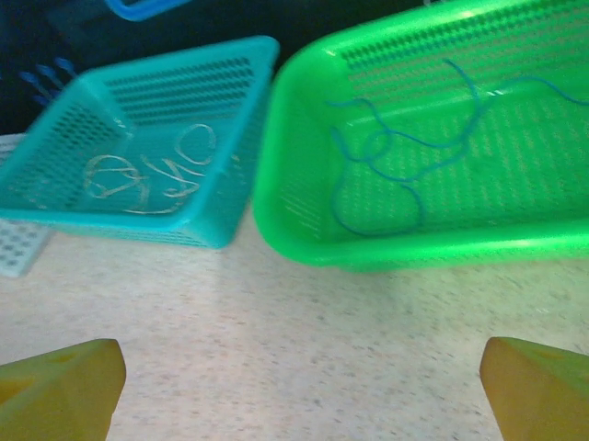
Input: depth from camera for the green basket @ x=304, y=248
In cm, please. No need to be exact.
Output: Its depth is about 24 cm.
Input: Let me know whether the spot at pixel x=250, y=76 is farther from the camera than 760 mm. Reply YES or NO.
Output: NO.
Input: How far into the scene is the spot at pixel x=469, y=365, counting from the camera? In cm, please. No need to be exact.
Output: 26 cm, roughly.
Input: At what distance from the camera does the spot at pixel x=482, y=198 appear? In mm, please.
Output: Around 320 mm.
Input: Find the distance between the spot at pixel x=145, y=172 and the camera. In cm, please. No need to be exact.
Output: Around 52 cm.
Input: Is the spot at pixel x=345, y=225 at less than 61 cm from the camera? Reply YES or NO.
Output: YES.
